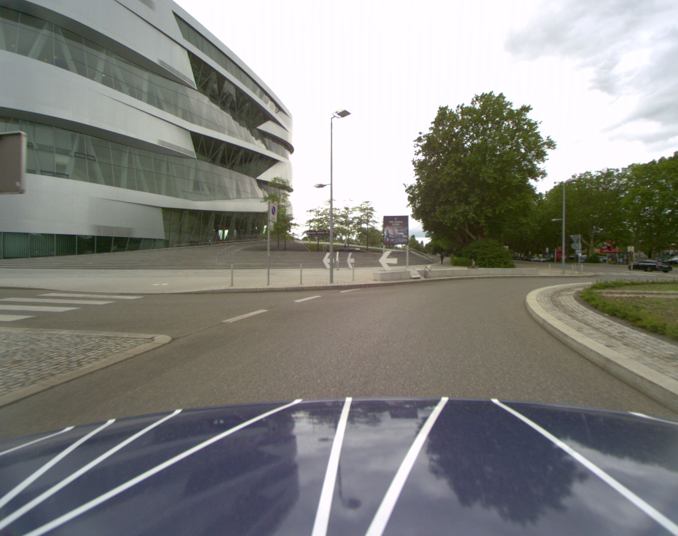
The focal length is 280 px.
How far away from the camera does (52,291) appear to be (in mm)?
12035

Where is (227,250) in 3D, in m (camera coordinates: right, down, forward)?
(-18.08, -2.98, 47.23)

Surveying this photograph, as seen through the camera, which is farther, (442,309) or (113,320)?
(442,309)

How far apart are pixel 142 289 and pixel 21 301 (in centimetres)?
358

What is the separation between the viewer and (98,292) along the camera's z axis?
1211cm

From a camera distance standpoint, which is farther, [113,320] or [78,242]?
[78,242]

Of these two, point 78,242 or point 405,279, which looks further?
point 78,242

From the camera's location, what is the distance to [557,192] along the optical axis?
6107 centimetres

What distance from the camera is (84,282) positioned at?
14838mm

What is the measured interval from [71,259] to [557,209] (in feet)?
296

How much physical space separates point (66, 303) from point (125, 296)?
5.51 feet

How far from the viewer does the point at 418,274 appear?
60.5ft

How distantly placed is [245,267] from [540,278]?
27.7 meters

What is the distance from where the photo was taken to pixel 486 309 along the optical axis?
29.3 ft

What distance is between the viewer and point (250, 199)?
235 feet

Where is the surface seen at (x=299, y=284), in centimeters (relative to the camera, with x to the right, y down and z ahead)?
(-185, 80, 1405)

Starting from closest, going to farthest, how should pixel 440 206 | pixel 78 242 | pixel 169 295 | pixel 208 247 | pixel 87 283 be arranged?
pixel 169 295 < pixel 87 283 < pixel 440 206 < pixel 78 242 < pixel 208 247

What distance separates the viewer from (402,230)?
34805 mm

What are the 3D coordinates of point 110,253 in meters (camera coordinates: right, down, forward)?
(-34.35, -2.30, 44.37)

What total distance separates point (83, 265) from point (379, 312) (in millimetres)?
35899

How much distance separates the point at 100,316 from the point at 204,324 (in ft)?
10.7

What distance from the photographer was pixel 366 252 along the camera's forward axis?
56.4m

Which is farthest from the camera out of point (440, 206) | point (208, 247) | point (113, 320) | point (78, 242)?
point (208, 247)
